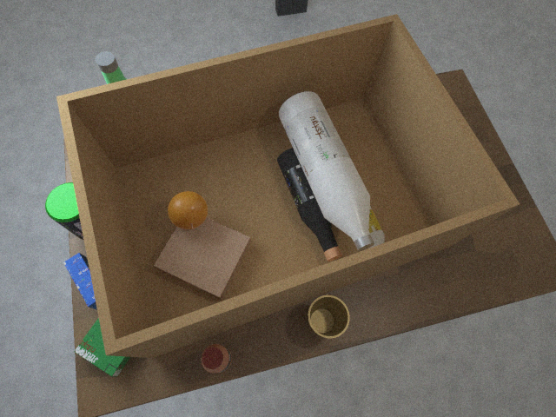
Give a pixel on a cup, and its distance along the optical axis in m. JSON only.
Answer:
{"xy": [328, 316], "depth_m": 0.694}

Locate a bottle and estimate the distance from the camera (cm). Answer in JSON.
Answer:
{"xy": [327, 166], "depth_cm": 65.5}

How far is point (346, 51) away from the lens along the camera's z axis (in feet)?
2.35

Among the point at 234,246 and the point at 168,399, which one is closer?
the point at 234,246

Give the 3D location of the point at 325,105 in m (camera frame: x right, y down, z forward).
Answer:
(0.107, -0.233, 0.858)

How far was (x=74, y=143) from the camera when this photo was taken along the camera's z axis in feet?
1.84

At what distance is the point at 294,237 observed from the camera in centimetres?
75.0

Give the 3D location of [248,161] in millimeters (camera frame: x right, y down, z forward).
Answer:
(-62, -101, 809)

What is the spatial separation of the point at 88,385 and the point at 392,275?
573 mm

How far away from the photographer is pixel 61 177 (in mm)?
1703

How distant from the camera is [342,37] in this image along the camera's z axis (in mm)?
679

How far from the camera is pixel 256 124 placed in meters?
0.83

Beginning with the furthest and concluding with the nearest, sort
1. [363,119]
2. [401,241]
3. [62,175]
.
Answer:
[62,175] > [363,119] > [401,241]

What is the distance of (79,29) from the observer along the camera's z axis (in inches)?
80.05

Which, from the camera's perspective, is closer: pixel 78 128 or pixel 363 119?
pixel 78 128

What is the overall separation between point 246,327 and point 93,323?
0.889 feet

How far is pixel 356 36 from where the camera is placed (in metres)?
0.69

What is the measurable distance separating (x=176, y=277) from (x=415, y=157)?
0.51 meters

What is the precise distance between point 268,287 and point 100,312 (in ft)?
0.69
